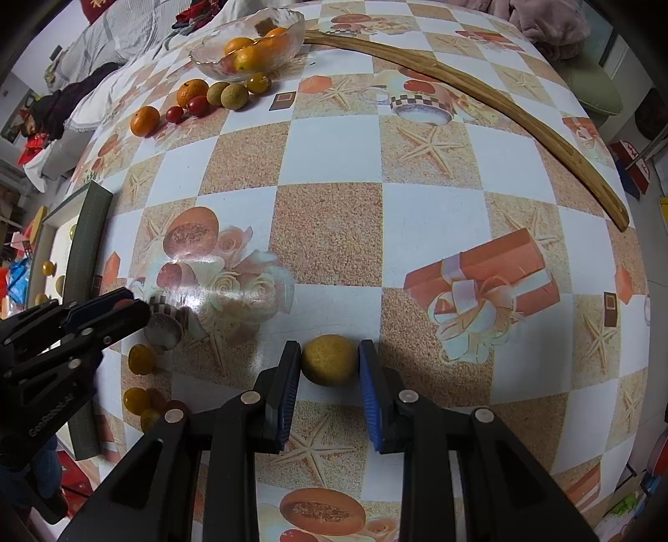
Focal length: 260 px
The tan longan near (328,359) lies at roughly 4.1 inches from the camera.
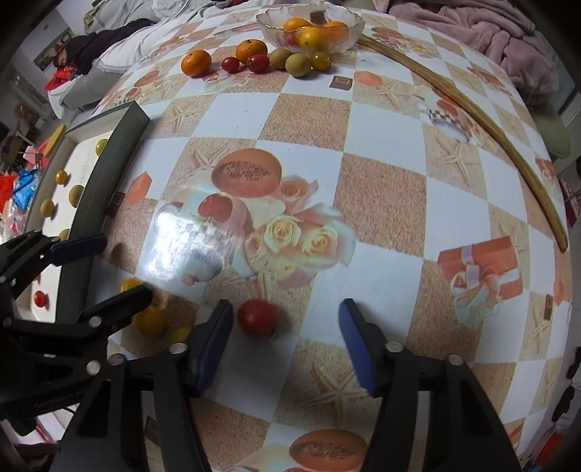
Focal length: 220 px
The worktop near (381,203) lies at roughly 5.3 inches from the camera.
